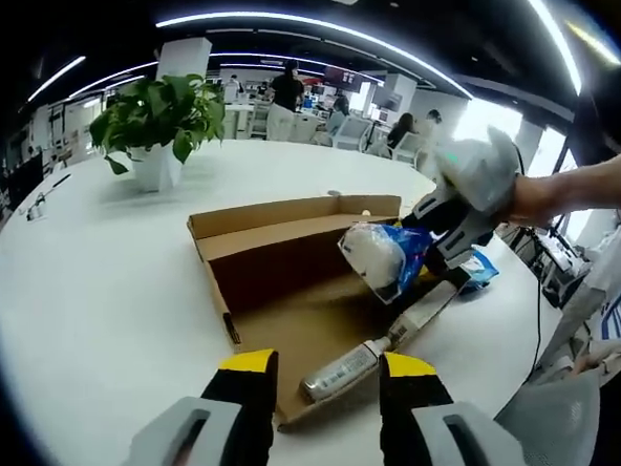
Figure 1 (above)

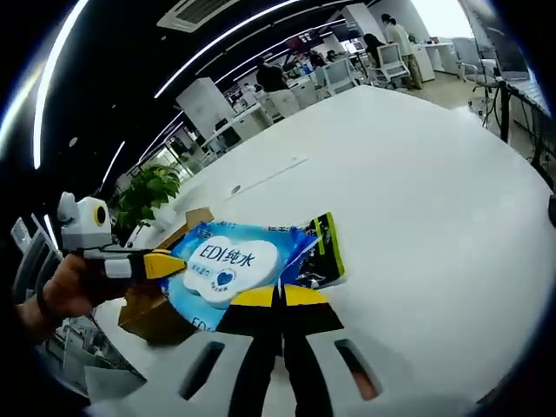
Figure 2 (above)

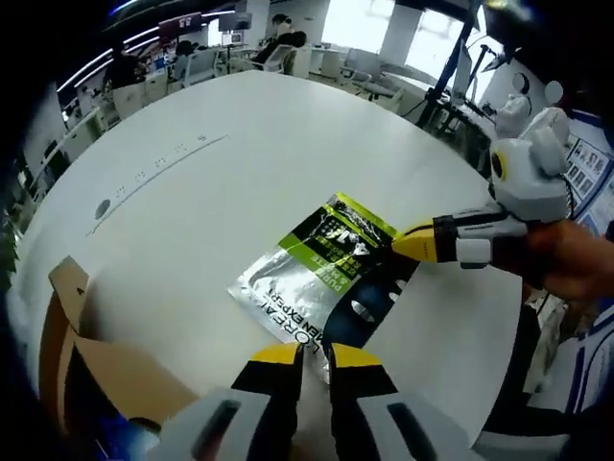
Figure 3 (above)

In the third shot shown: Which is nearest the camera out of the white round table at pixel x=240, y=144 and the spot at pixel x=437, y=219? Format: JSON {"value": "spot at pixel x=437, y=219"}
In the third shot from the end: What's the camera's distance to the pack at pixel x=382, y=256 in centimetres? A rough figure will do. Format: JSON {"value_cm": 20}
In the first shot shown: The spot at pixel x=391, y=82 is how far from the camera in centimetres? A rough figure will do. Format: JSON {"value_cm": 443}
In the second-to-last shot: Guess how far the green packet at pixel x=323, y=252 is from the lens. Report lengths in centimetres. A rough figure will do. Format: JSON {"value_cm": 24}
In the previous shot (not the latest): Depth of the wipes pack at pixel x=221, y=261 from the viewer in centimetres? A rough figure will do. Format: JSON {"value_cm": 16}
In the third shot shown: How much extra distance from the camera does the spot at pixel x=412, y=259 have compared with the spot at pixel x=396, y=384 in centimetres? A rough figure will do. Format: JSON {"value_cm": 6}
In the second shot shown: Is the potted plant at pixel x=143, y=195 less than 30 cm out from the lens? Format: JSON {"value": false}
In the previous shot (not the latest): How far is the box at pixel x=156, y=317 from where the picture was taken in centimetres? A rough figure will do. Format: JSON {"value_cm": 22}
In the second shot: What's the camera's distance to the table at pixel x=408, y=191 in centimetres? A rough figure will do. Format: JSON {"value_cm": 23}
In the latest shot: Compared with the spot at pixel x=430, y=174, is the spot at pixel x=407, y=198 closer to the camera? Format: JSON {"value": true}
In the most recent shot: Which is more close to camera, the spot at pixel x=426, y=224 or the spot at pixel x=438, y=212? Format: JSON {"value": "spot at pixel x=426, y=224"}
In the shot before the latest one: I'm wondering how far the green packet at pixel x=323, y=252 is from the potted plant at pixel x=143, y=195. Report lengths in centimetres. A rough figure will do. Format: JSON {"value_cm": 74}
